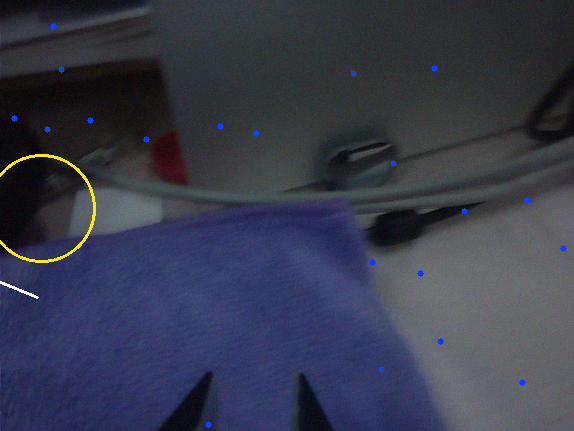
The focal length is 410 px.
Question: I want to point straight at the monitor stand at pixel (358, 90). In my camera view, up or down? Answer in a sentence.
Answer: From the wrist cam's viewpoint, getting the tool on the monitor stand at pixel (358, 90) means going up.

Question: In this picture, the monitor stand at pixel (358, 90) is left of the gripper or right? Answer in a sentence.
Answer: For alignment with the monitor stand at pixel (358, 90), the direction of travel is right.

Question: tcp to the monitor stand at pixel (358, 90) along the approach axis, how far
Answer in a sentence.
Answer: The axial distance from the jaws to the monitor stand at pixel (358, 90) is 0.118 metres.

